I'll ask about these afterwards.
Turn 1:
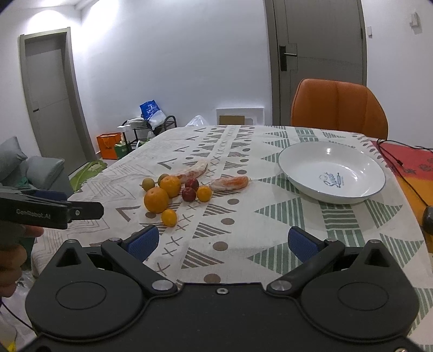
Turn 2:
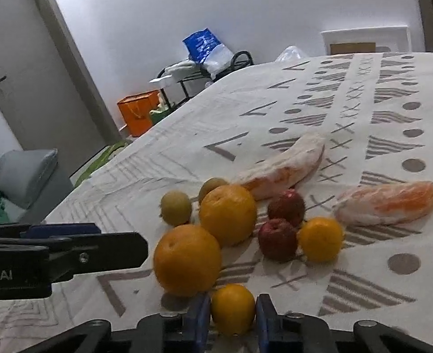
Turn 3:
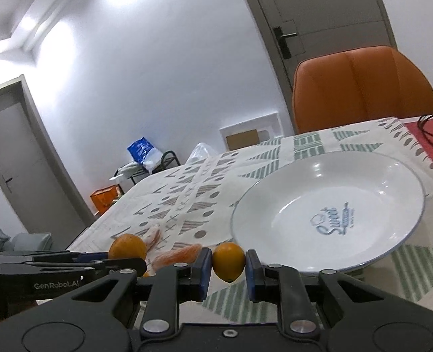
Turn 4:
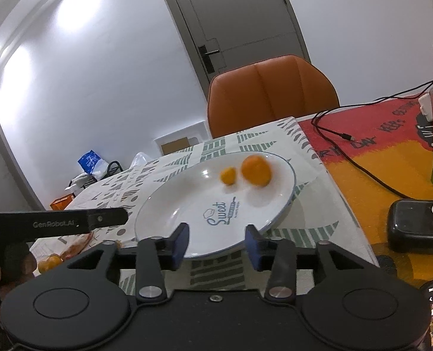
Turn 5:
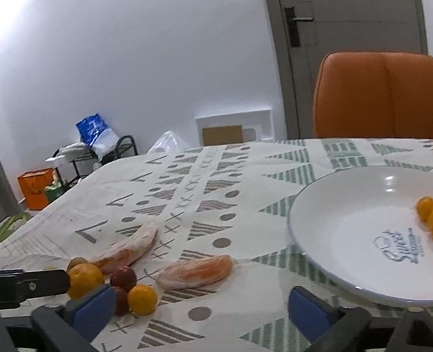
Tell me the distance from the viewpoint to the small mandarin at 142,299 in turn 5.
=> 22.3 centimeters
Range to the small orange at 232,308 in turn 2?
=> 12.1 centimeters
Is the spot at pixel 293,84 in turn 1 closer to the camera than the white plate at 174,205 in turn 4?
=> No
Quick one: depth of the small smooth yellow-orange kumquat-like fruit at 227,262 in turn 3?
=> 12.2 centimeters
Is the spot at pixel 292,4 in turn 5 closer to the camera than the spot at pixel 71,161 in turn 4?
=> Yes
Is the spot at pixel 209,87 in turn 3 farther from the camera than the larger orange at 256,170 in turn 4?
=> Yes
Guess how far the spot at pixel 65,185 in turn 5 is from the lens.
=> 212.5 centimeters
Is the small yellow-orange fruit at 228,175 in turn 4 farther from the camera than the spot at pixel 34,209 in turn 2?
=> No
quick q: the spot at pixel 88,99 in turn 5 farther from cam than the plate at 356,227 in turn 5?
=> Yes
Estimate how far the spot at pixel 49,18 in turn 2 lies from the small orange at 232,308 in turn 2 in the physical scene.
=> 281.9 centimeters
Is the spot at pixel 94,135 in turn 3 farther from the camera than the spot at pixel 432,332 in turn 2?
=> Yes
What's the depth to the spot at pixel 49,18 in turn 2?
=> 220.4 centimeters
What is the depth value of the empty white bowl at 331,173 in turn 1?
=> 35.2 centimeters
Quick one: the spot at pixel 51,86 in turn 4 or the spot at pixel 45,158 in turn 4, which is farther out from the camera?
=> The spot at pixel 45,158 in turn 4
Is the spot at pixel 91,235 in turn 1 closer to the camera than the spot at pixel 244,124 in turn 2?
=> Yes
